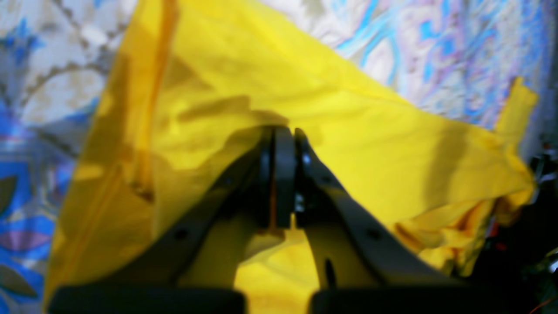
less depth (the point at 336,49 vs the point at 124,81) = point at 124,81
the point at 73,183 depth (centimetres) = 8.3
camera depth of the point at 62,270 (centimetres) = 8.4
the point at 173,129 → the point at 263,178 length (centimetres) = 4.1
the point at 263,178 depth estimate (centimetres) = 9.3
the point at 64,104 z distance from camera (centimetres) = 7.7
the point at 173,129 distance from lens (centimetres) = 9.5
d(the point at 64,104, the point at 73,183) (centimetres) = 2.7
